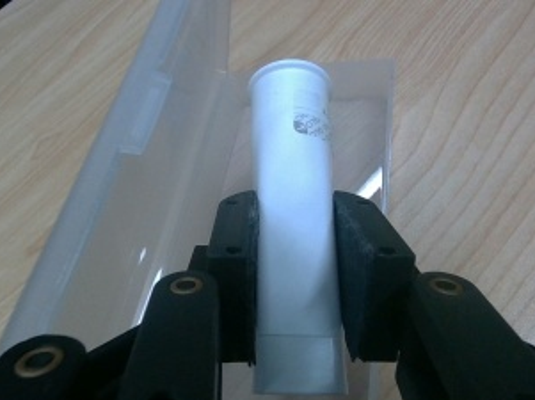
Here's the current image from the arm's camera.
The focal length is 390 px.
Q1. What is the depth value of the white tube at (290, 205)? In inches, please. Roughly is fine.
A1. 4 in

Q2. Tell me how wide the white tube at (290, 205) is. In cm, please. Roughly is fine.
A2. 2 cm

